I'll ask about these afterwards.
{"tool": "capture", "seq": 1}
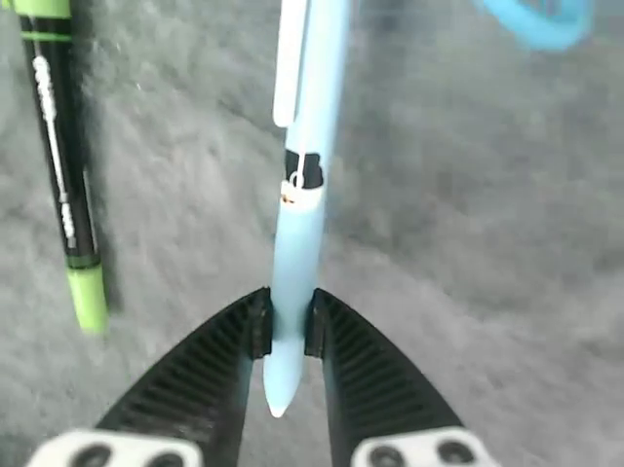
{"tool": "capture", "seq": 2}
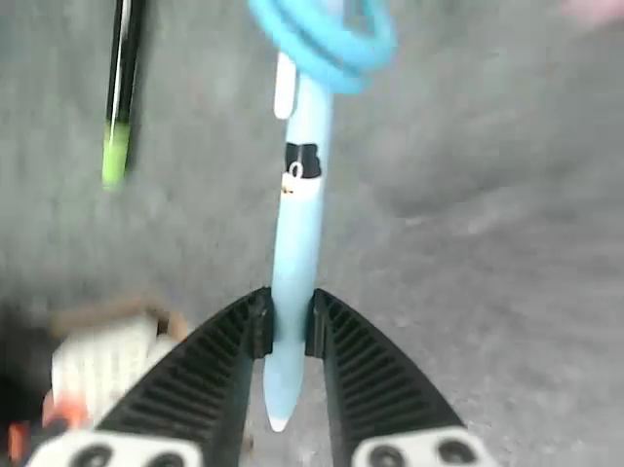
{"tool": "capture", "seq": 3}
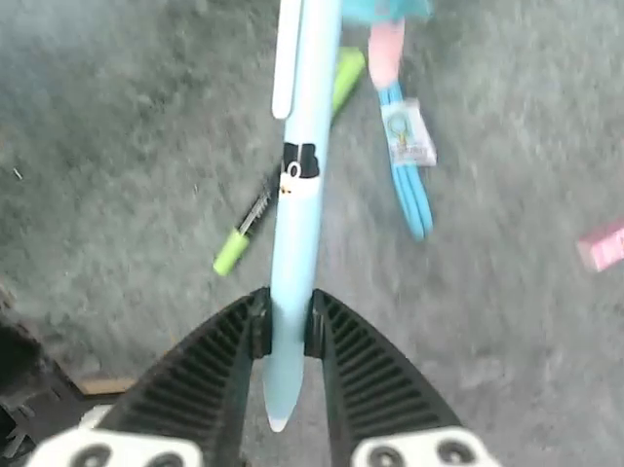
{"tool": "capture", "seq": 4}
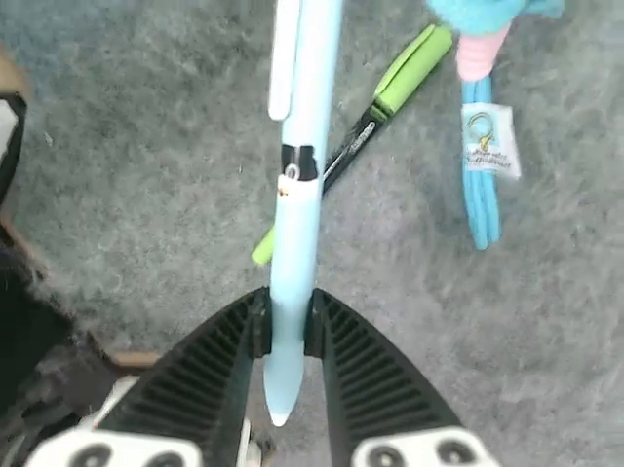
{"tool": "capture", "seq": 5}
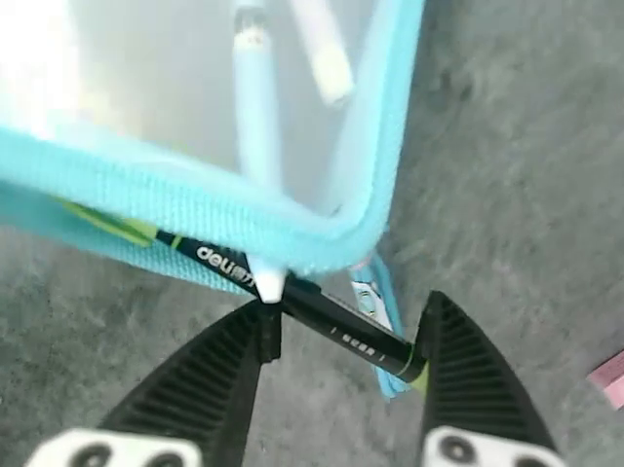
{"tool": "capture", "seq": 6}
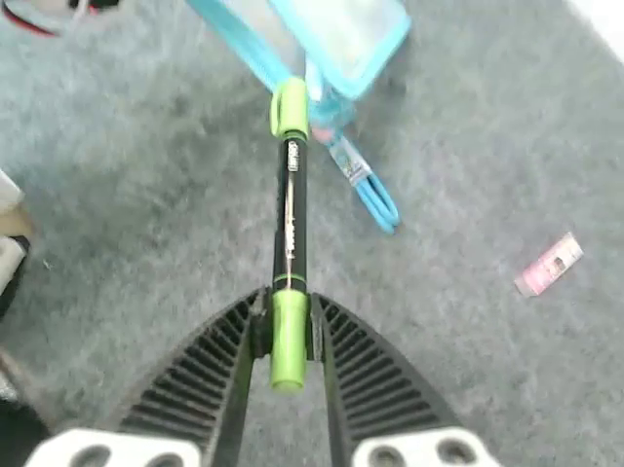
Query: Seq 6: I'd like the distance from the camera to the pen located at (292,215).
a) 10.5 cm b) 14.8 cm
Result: b
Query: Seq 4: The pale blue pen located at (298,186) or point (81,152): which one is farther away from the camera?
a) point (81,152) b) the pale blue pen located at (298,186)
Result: a
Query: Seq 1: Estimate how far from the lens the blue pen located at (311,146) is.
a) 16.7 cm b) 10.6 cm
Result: b
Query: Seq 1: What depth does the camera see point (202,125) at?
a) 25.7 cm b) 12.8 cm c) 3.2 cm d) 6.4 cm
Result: b
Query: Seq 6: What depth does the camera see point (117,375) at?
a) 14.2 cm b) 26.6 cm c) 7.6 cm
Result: b
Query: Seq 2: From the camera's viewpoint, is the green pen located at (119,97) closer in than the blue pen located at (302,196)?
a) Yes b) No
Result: b
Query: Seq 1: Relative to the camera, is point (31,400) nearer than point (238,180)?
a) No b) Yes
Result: a
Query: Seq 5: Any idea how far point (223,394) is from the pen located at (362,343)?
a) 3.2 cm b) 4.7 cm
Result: b
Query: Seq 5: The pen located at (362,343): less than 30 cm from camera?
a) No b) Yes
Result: b
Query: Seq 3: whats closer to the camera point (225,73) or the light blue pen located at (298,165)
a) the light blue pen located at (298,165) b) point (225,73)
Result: a
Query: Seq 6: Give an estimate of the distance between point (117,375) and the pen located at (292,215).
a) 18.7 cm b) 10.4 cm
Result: a
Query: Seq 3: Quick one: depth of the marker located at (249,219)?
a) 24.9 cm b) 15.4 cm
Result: a
